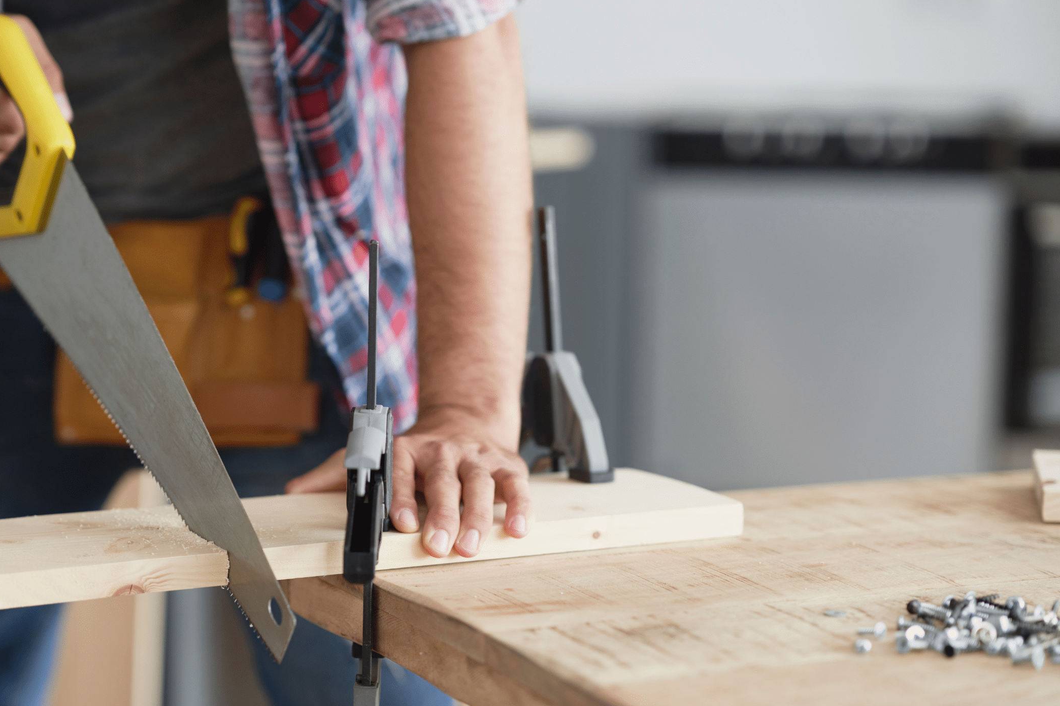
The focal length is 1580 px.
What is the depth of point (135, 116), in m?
1.247
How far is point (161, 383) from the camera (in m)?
0.939
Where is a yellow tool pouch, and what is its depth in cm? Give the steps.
Location: (205, 340)
Edges: (109, 231), (306, 431)
Apparent span = √((306 - 109)² + (431 - 231)²) = 281 px
Actual span ≈ 22.7 cm
Depth = focal length × actual span / apparent span = 1580 × 22.7 / 281 = 127.6 cm
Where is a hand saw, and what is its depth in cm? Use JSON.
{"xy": [105, 320], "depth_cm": 96.3}
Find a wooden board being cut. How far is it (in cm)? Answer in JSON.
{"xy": [279, 528], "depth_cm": 92.1}
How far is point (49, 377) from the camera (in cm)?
130.4
